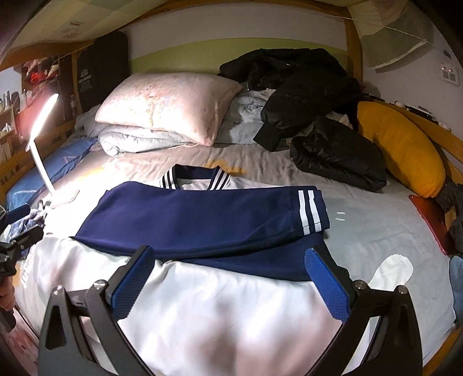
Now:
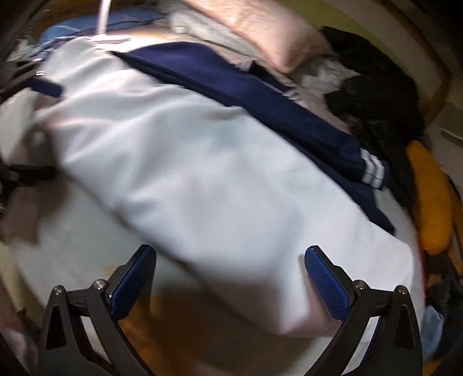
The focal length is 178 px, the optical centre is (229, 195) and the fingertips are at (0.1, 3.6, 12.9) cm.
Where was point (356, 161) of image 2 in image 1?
[285, 228]
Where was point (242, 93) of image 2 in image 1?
[175, 224]
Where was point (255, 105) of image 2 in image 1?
[188, 242]
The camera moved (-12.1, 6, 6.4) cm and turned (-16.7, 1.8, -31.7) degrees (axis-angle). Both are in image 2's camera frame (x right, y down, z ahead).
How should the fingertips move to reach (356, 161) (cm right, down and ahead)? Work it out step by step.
In image 1: (285, 228)
Lens distortion: too large to triangulate
Depth ≈ 20.6 cm
Right of the camera ≈ 18.4 cm
Down from the camera ≈ -4.9 cm
Offset = (right, down, depth) − fingertips = (18.4, -4.9, 20.6) − (0.1, 3.6, 12.9) = (18.3, -8.5, 7.7) cm
Would the fingertips close on that exact spot? no
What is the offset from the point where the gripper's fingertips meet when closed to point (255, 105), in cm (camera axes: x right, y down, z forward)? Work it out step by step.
In image 1: (188, 242)
Lens distortion: large, but it has little effect on this depth
With the camera's turn undone = (188, 242) rotated by (16.7, -1.8, 31.7) degrees = (178, 162)
Disparity in x = 178 − 255 = -77 px
Pixels from centre = 178 − 229 = -51 px
Depth = (focal length × move right − pixels from centre × move ahead) / disparity = (178 × (-12.1) − (-51) × 6.4) / (-77) = (-2153.8 − (-326.4)) / (-77) = -1827.4 / (-77) = 23.7 cm
Right of the camera ≈ 3.8 cm
Down from the camera ≈ -13.3 cm
Offset = (right, down, depth) − fingertips = (3.8, -13.3, 23.7) − (0.1, 3.6, 12.9) = (3.7, -16.9, 10.8) cm
Would the fingertips close on that exact spot? no
